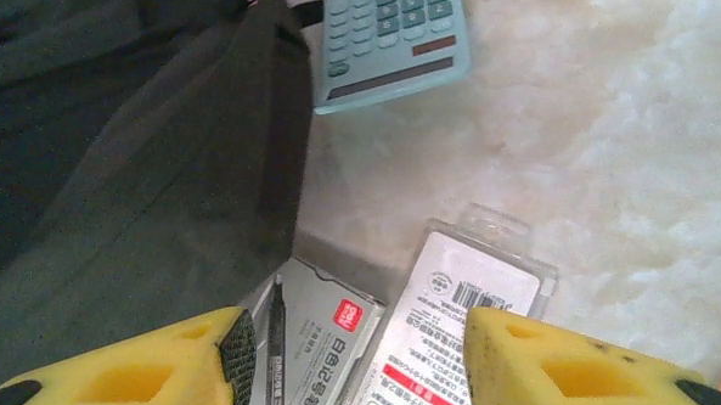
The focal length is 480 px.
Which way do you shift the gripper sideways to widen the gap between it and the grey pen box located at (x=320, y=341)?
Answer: Right
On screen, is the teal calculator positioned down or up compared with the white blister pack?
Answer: Up
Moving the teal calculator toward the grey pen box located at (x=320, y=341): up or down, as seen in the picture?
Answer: Down
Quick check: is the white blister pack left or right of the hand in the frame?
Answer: Right
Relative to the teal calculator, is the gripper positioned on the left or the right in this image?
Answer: Left
